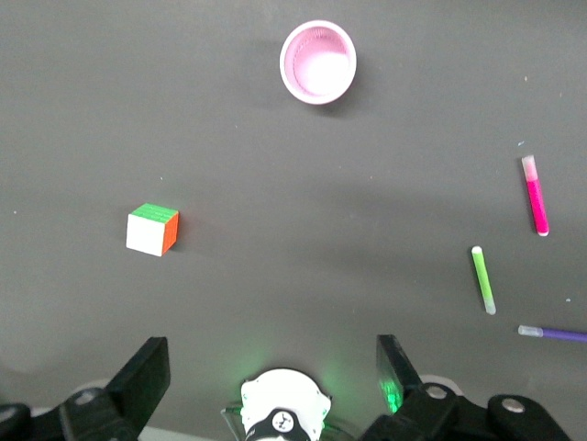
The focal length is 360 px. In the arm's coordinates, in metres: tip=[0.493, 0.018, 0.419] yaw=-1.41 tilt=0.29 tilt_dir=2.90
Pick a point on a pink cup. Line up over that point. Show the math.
Pink cup: at (318, 55)
Going straight down, the gripper lands at: (319, 171)
Offset right in the picture ~ -0.002 m
Offset up in the picture ~ 0.165 m
Picture right, in the arm's axes = (cos(yaw), sin(yaw)) = (cos(-1.41), sin(-1.41)) = (0.160, -0.987)
Picture up, in the arm's axes = (-sin(yaw), cos(yaw)) = (0.987, 0.160)
Move = offset right * picture right + offset up * picture up = -0.002 * (0.160, -0.987) + 0.165 * (0.987, 0.160) = (0.163, 0.028) m
New position = tip + move = (0.493, 0.018) + (0.163, 0.028) = (0.656, 0.046) m
Distance to move = sqrt(0.163**2 + 0.028**2) = 0.165 m
Lined up before moving (within 0.02 m)? 0.165 >= 0.02, so no
